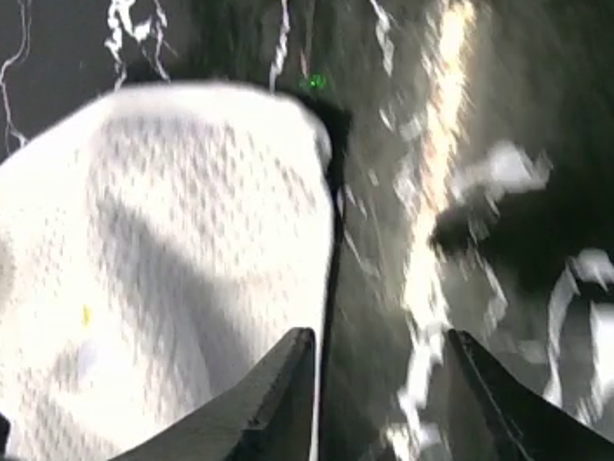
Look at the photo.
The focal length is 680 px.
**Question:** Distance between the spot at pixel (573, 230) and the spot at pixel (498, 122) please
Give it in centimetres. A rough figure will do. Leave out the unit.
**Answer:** 3

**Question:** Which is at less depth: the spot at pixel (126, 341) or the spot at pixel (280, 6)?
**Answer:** spot at pixel (280, 6)

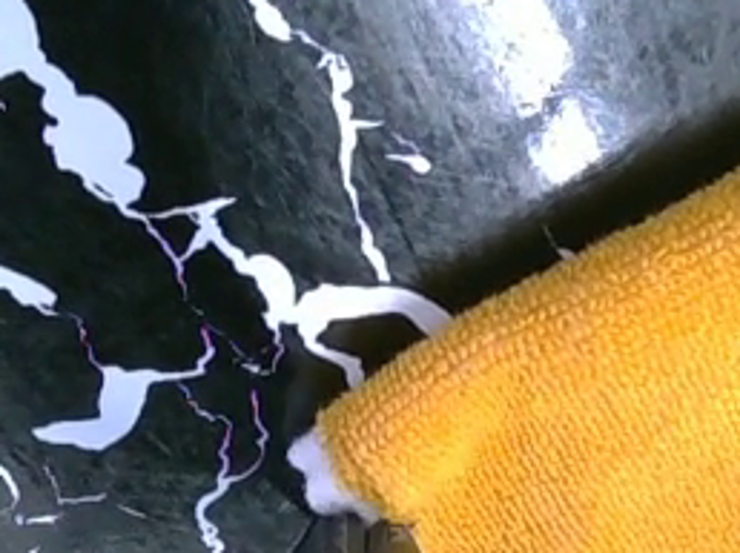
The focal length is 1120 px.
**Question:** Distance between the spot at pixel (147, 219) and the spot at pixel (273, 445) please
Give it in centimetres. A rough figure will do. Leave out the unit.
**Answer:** 4

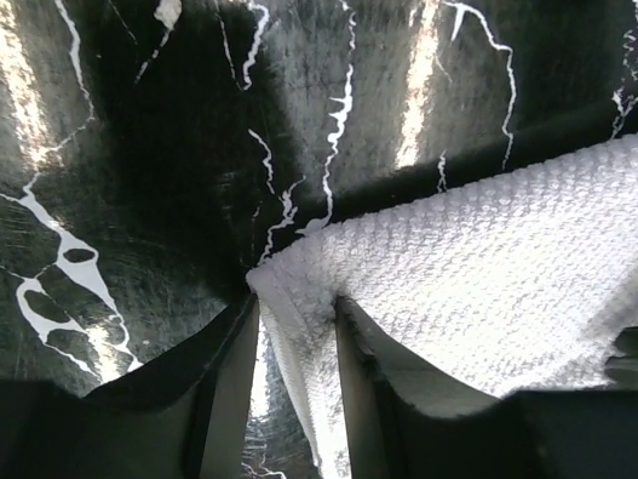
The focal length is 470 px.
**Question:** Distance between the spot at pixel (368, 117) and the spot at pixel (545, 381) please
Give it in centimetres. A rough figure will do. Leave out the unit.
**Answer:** 15

